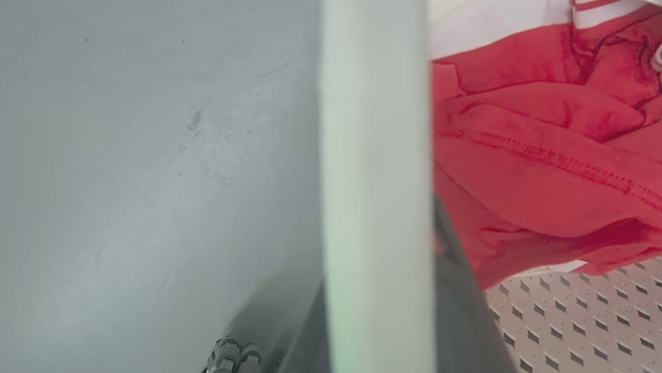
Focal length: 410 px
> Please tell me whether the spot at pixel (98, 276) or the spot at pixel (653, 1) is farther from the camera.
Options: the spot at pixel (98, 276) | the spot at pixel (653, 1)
the spot at pixel (98, 276)
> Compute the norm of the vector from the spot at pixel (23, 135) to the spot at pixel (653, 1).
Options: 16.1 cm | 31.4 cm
31.4 cm
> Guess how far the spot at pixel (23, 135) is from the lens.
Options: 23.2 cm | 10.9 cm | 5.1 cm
23.2 cm
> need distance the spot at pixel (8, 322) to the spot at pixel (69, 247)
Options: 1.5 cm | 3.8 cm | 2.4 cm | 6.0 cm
6.0 cm
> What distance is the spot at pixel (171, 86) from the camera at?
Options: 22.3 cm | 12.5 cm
22.3 cm
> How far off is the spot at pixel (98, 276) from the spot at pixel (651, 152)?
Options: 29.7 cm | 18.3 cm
29.7 cm
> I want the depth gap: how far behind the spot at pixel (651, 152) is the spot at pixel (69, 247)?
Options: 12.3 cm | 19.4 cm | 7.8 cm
7.8 cm
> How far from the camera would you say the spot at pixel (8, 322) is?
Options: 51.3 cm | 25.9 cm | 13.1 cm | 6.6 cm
25.9 cm
